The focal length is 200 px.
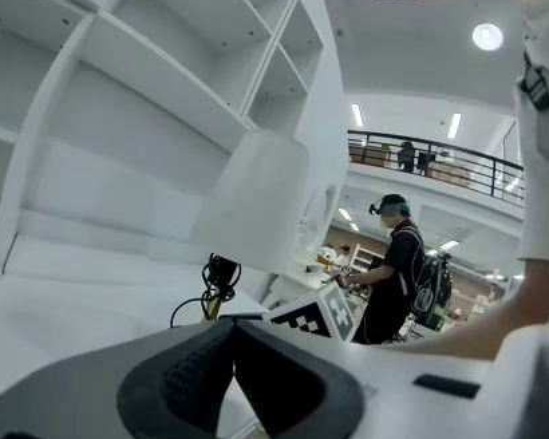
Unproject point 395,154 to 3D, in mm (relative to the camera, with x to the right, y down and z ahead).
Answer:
(2872, -1488, 4462)

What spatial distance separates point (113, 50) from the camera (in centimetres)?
27.0

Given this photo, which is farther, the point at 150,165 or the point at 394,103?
the point at 394,103

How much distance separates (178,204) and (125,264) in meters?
0.301

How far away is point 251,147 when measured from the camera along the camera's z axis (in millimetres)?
255

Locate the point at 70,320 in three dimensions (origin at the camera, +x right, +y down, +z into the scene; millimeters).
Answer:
(-323, 171, 205)

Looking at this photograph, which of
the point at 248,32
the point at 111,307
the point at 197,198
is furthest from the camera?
the point at 197,198

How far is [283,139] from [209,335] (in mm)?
237

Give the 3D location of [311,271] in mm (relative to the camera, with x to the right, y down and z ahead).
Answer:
(370, 506, 1992)

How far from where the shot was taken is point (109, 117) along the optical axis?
1.360ft

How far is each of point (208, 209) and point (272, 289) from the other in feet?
4.574

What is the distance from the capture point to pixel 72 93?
31.0 cm

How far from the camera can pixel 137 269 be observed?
504 millimetres

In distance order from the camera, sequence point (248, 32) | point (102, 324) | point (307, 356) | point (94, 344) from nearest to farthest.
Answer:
point (307, 356)
point (94, 344)
point (102, 324)
point (248, 32)

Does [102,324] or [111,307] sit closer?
[102,324]

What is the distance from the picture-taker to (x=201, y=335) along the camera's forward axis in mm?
77

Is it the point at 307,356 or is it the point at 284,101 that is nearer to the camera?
the point at 307,356

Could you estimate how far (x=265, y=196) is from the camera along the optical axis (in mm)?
246

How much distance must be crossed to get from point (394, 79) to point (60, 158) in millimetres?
6079

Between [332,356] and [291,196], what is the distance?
21.5 centimetres

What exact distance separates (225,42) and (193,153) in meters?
0.436

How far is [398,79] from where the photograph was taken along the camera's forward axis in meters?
4.097

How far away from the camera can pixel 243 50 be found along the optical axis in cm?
57.2
